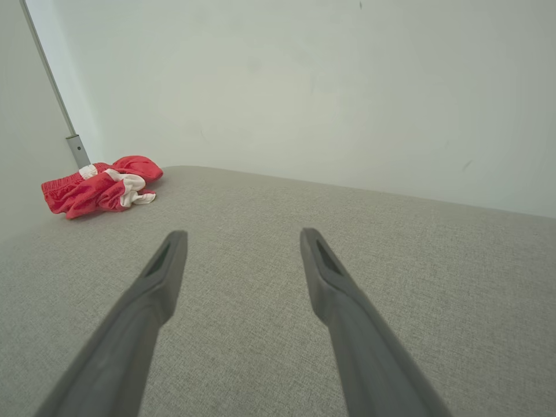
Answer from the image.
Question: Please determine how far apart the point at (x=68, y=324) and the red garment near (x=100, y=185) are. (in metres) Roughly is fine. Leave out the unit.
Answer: 0.22

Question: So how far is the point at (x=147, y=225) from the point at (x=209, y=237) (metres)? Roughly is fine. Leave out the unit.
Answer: 0.10

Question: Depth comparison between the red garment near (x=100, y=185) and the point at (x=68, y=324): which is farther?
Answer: red garment near (x=100, y=185)

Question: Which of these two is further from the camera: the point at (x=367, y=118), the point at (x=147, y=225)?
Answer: point at (x=367, y=118)

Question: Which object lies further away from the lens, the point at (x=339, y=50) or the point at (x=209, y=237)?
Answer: point at (x=339, y=50)

